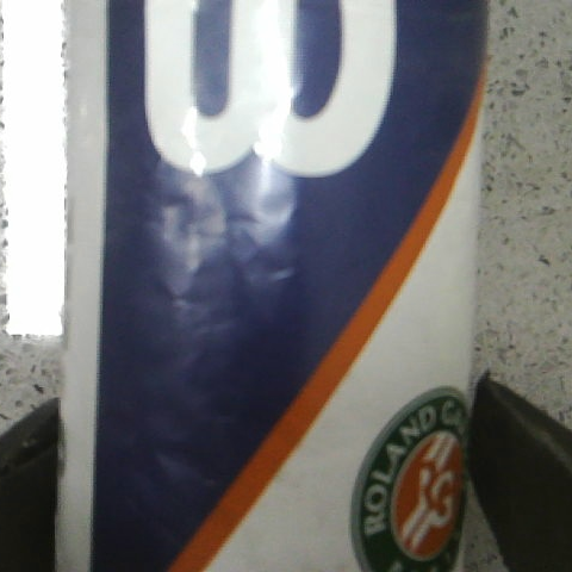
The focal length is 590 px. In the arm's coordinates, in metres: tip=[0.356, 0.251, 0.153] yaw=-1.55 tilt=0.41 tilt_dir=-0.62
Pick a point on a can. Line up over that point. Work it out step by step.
Can: pixel (274, 154)
Spot straight below the gripper: (279, 433)
Error right in the picture ≈ -0.011 m
Error up in the picture ≈ 0.047 m
Picture right, in the arm's axes = (cos(yaw), sin(yaw)) = (cos(-1.55), sin(-1.55)) = (0.021, -1.000)
Picture up, in the arm's axes = (-sin(yaw), cos(yaw)) = (1.000, 0.021)
Move = error right × picture right + error up × picture up = -0.011 × (0.021, -1.000) + 0.047 × (1.000, 0.021) = (0.047, 0.012) m
New position = tip + move = (0.356, 0.251) + (0.047, 0.012) = (0.403, 0.263) m
Distance to move = √(0.047² + 0.012²) = 0.049 m
Lined up before the move (within 0.02 m)? 0.049 ≥ 0.02, so no
